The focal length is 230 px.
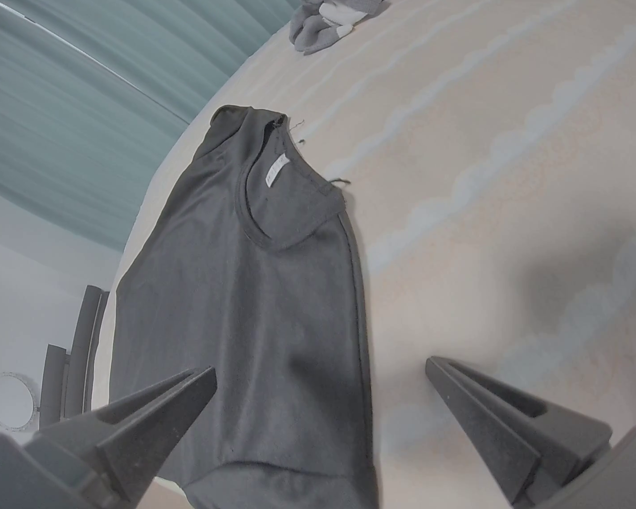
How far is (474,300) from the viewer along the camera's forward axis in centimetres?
8.1

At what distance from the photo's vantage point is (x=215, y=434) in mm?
130

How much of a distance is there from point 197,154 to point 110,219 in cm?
218.9

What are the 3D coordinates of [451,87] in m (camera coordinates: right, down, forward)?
(0.092, -0.115, 0.123)

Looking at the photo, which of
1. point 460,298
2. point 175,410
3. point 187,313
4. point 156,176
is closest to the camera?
point 175,410

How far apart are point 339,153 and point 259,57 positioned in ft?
2.68

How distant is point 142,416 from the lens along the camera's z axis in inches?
1.81

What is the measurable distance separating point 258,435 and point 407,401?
0.09 metres

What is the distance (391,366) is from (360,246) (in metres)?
0.06

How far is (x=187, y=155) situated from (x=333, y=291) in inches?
26.71

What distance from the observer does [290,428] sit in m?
0.10

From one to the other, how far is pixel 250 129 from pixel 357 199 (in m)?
0.22

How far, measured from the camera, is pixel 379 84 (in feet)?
0.56

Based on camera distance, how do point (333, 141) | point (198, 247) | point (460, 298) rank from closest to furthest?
point (460, 298) < point (333, 141) < point (198, 247)

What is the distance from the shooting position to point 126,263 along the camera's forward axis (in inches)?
25.64

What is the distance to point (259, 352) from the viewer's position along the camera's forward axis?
13.6cm

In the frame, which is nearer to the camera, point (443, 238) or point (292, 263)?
point (443, 238)

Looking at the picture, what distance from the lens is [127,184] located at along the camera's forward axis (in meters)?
1.48

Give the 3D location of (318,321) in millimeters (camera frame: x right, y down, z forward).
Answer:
(0, 35, 118)

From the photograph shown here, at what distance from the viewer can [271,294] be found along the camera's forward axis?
0.15 meters

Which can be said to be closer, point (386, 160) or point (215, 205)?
point (386, 160)

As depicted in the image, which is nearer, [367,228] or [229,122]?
[367,228]

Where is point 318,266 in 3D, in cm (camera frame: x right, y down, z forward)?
(0.0, 0.7, 13.2)
